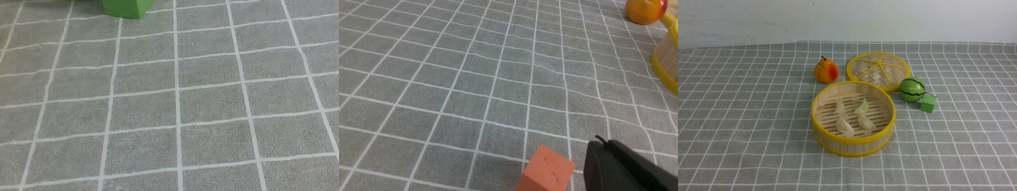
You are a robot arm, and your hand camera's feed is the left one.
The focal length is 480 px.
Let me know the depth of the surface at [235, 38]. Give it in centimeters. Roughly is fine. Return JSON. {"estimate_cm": 39}
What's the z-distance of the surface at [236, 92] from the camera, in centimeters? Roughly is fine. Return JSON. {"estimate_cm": 34}
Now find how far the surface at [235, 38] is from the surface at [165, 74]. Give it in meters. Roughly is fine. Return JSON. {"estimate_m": 0.07}
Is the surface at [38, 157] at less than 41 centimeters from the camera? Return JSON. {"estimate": true}
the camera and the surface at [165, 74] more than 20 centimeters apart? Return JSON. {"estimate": true}
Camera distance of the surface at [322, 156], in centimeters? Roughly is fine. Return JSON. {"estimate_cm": 28}
